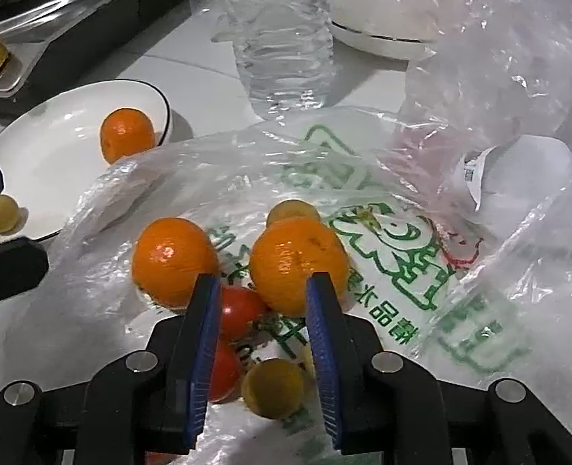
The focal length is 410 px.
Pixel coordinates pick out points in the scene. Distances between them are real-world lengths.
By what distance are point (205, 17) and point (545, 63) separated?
1.364 feet

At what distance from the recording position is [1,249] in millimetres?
102

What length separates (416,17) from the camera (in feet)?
0.911

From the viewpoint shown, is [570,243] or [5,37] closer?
[570,243]

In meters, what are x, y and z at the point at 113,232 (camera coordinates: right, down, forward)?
(-0.087, 0.002, 0.195)

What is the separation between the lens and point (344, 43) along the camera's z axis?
318 millimetres

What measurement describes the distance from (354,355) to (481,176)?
110mm

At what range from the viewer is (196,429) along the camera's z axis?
0.247 feet

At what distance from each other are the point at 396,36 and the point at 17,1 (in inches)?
16.92

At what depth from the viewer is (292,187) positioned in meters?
0.232

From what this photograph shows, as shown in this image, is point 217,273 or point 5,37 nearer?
point 217,273

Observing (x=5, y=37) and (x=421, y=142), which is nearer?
(x=421, y=142)

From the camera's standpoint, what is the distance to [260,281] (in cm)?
17.4

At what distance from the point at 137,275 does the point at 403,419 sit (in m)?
0.144

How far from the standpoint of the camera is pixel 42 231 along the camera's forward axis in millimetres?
239

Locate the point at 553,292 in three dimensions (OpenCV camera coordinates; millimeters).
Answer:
(122, 31, 158)

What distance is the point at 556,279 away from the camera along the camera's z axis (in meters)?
0.158

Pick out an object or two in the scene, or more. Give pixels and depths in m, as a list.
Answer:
- covered dish (375, 21): 0.288 m
- white plate (55, 134): 0.302 m
- flat plastic bag (402, 274): 0.199 m
- small yellow-brown fruit (2, 212): 0.228 m
